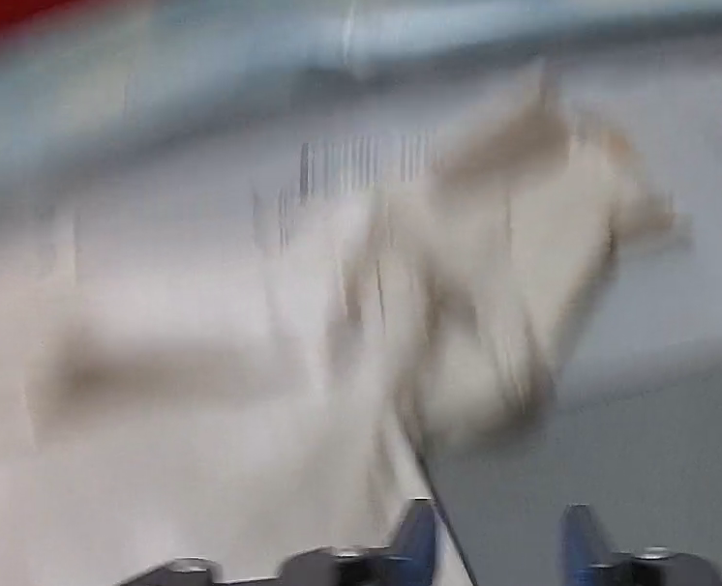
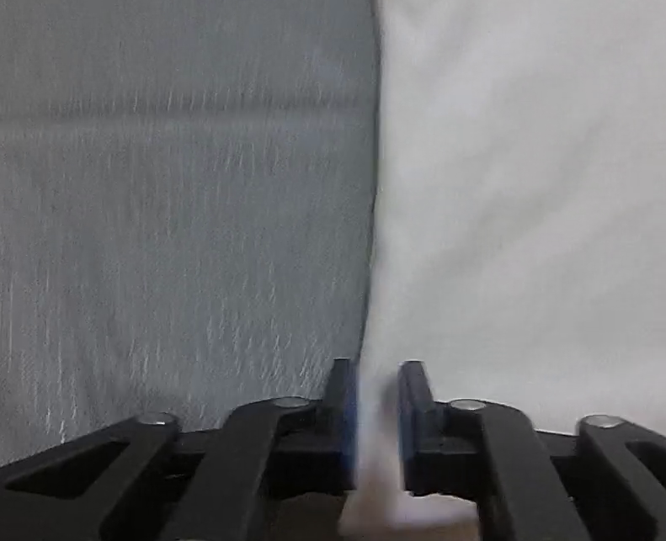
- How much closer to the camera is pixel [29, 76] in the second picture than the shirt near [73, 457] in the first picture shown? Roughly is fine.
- 21 cm
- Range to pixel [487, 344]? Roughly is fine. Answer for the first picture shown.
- 39 cm
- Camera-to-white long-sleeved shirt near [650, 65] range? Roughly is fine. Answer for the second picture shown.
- 24 cm
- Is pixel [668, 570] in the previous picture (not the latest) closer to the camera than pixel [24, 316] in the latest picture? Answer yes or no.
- yes
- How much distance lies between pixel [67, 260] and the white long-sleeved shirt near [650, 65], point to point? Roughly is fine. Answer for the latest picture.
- 25 cm
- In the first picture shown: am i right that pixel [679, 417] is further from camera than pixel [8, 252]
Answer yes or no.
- no
